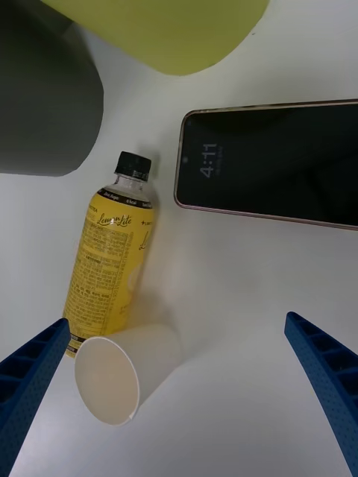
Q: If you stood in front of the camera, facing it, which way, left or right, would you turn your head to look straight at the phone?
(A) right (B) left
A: B
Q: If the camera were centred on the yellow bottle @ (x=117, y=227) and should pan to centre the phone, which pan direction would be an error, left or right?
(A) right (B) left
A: B
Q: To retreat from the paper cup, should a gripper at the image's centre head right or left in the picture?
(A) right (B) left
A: A
